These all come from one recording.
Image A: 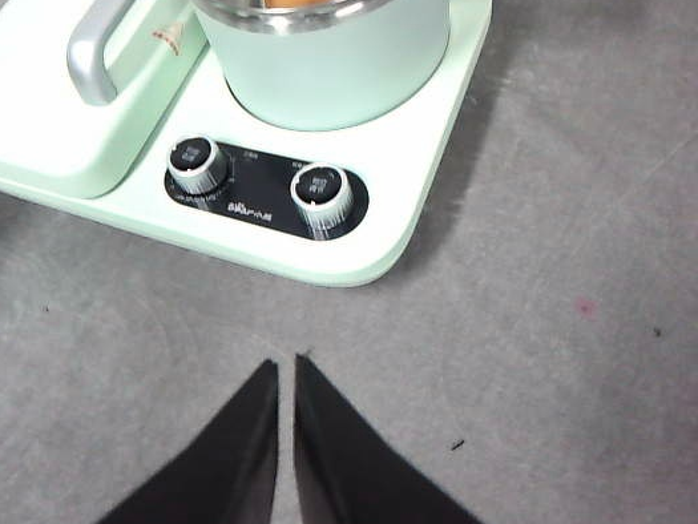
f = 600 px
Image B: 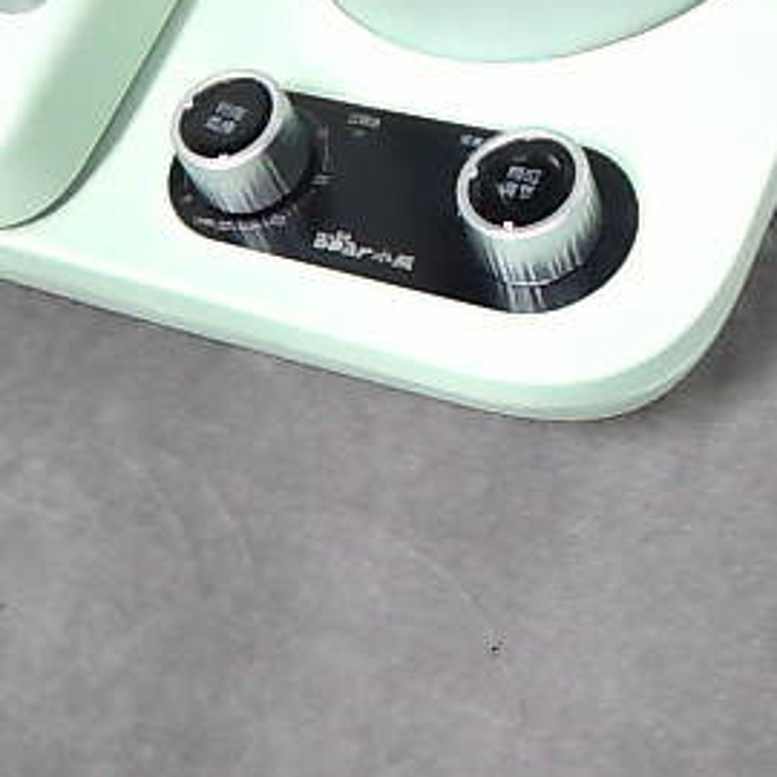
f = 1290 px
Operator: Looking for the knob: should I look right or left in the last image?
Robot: Left.
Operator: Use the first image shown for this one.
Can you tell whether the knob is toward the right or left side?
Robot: Left.
